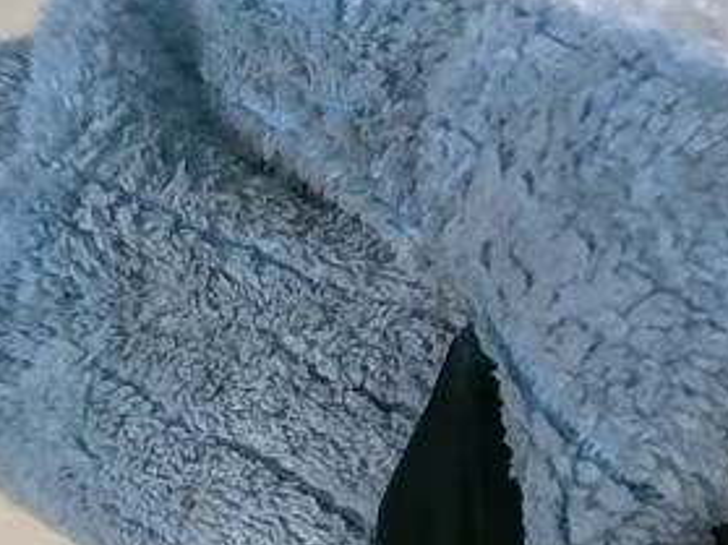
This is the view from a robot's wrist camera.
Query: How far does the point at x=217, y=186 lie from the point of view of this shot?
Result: 14.3 centimeters
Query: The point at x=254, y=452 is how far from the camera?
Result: 13.4 centimeters
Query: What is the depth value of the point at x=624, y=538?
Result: 8.6 centimeters
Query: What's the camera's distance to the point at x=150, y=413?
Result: 14.1 centimeters
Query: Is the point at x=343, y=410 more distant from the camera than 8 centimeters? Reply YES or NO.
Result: YES
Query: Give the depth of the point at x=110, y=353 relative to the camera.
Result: 14.5 centimeters
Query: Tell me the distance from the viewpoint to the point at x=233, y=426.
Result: 13.6 centimeters
